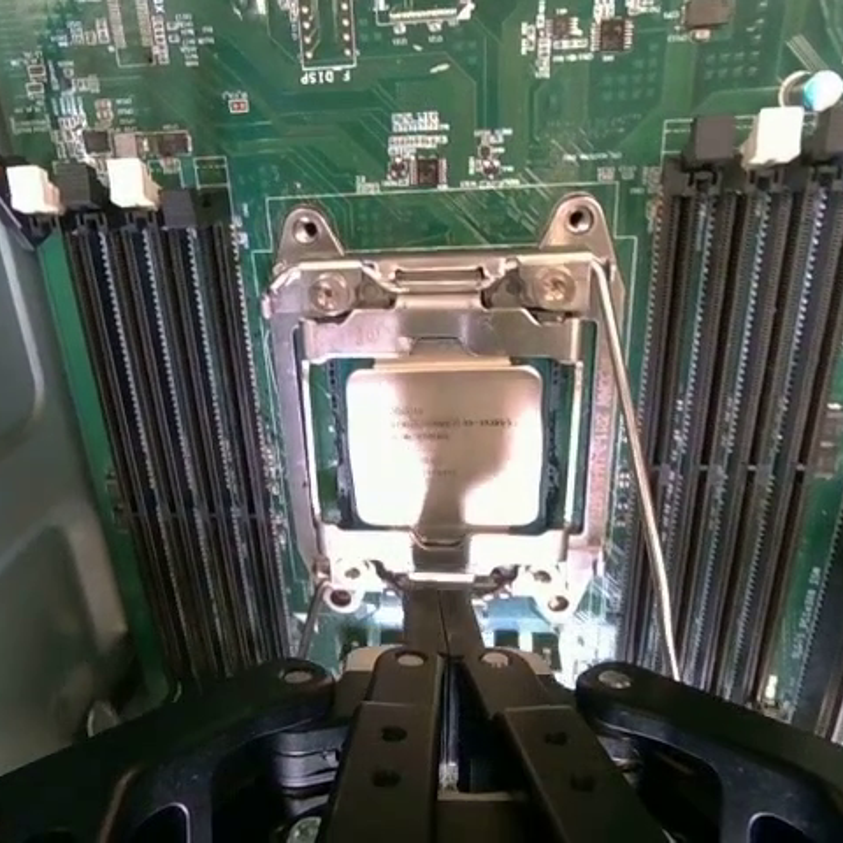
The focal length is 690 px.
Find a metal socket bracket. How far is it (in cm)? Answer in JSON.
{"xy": [336, 302], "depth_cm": 14.7}
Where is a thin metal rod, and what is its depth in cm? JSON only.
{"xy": [598, 267], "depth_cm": 14.1}
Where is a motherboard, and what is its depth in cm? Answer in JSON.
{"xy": [336, 157], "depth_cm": 14.2}
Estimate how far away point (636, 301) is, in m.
0.144
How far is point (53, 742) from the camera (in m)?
0.173
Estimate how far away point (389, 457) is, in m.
0.158
